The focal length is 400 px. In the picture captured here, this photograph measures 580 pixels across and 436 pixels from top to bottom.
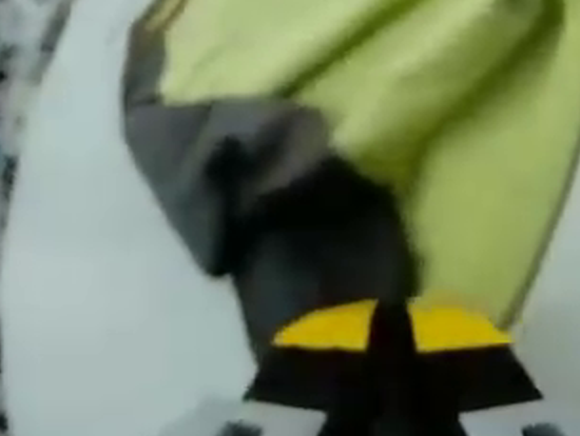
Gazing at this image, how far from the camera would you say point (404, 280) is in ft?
0.424

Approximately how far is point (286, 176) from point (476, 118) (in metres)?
0.069

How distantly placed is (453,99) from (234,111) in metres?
0.098

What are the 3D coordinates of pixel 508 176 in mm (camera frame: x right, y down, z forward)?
(66, -11, 110)

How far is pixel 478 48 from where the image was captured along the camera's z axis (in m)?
0.104

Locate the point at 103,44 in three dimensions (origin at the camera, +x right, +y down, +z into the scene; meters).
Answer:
(-0.270, -0.216, 0.482)

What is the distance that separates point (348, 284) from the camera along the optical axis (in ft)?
0.459

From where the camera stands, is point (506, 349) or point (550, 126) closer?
point (506, 349)

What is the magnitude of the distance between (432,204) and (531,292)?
0.143 ft

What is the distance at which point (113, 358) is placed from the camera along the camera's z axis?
30.4 centimetres

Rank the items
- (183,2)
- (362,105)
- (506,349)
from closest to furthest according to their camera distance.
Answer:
(506,349), (362,105), (183,2)

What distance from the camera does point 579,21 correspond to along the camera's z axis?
0.311ft

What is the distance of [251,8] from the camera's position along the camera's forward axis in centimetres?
22.3

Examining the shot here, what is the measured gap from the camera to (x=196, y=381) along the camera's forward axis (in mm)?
218

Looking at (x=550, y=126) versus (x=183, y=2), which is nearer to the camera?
(x=550, y=126)

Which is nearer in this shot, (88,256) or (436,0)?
(436,0)

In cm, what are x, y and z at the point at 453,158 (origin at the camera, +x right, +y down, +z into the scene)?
(5.3, -1.8, 12.3)

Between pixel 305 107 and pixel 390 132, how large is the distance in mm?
46

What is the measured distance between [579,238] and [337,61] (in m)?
0.120

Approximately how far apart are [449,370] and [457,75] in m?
0.087

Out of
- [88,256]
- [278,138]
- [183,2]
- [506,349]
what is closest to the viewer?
[506,349]

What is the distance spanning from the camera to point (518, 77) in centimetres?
10.9

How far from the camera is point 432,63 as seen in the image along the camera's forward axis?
0.111 meters
